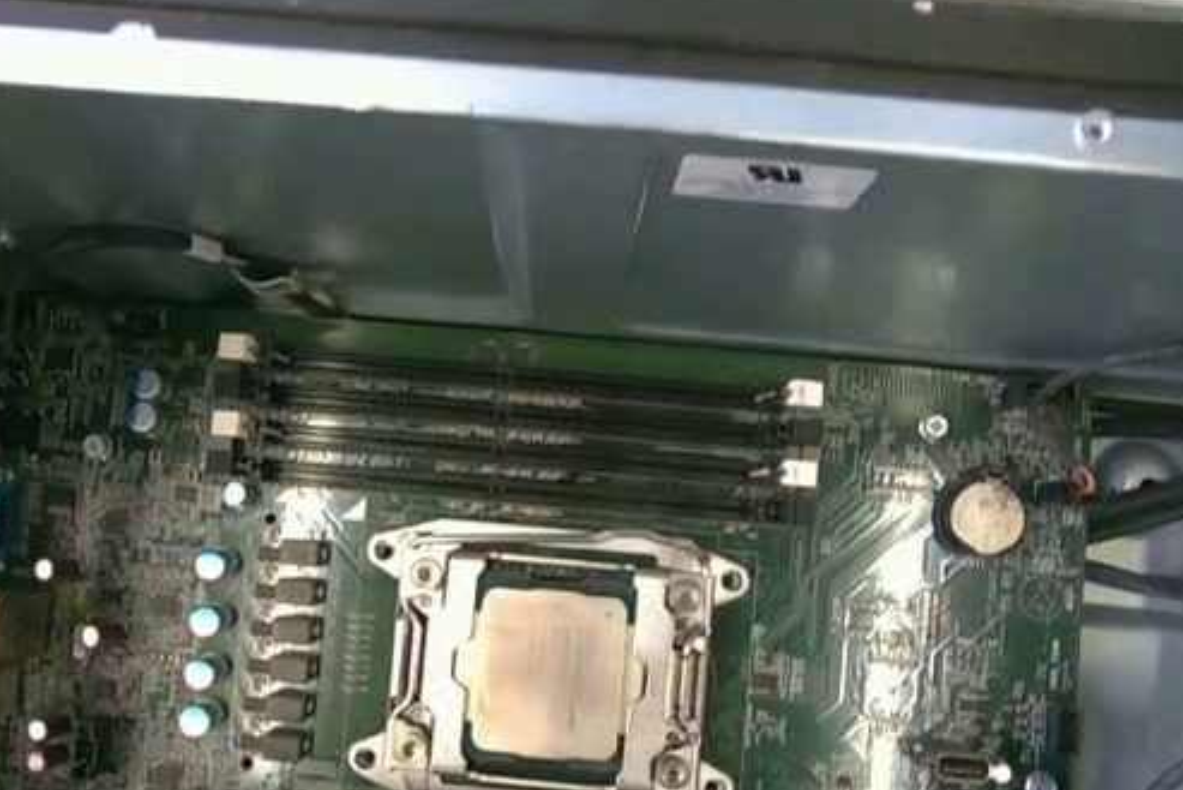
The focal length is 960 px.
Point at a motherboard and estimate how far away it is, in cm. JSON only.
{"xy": [399, 591], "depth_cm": 25.3}
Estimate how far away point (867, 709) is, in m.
0.255
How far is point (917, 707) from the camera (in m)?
0.255
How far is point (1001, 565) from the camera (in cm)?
25.8
